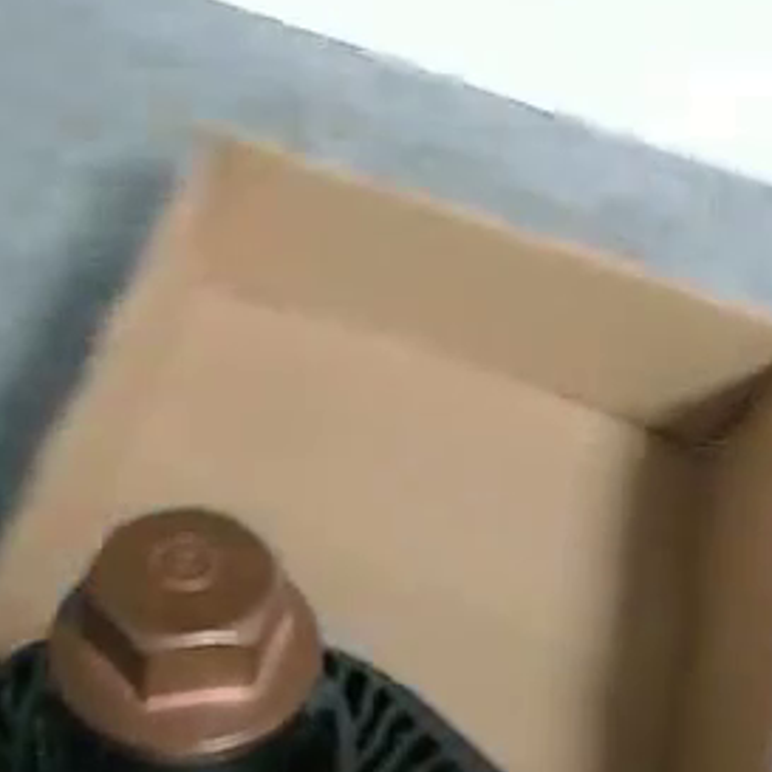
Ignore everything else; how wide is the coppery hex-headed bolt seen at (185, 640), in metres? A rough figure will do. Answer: 0.02 m.
